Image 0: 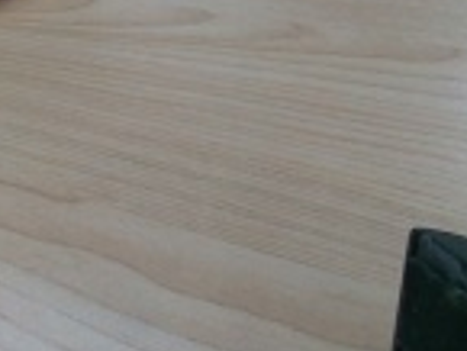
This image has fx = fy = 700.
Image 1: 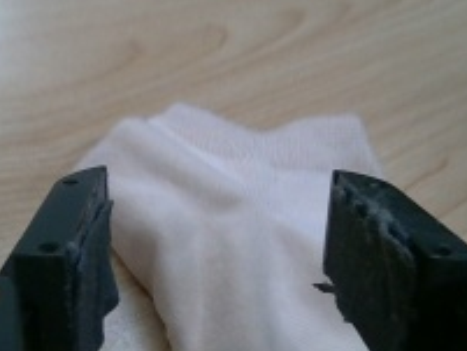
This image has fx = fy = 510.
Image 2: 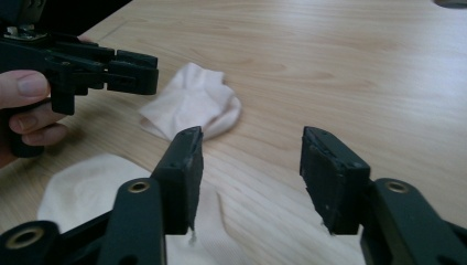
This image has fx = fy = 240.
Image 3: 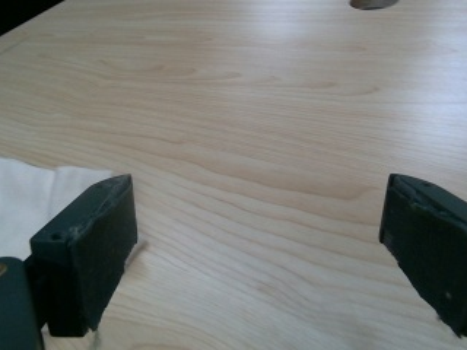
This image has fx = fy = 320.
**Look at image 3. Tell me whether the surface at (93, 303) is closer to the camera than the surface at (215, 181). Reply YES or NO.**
YES

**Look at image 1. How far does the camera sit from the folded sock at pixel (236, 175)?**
around 160 millimeters

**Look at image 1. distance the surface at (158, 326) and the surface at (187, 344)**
around 9 millimeters

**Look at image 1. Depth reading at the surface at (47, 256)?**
around 69 millimeters

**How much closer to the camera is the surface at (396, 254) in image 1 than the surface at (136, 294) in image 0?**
100 millimeters

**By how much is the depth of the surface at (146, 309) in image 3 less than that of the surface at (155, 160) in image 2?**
58 millimeters

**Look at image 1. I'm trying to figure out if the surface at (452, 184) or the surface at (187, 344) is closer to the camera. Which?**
the surface at (187, 344)

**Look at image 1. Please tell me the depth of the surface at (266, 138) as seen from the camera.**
around 183 millimeters

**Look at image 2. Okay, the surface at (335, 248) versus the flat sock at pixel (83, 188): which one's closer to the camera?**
the surface at (335, 248)

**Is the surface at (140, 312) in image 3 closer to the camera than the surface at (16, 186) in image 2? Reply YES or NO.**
YES

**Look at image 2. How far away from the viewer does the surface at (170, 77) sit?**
around 292 millimeters

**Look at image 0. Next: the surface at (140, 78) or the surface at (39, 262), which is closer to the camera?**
the surface at (39, 262)

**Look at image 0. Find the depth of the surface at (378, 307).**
around 174 millimeters

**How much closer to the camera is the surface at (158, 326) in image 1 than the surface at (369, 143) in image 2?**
51 millimeters

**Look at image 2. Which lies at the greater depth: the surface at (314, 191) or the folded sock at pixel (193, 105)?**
the folded sock at pixel (193, 105)

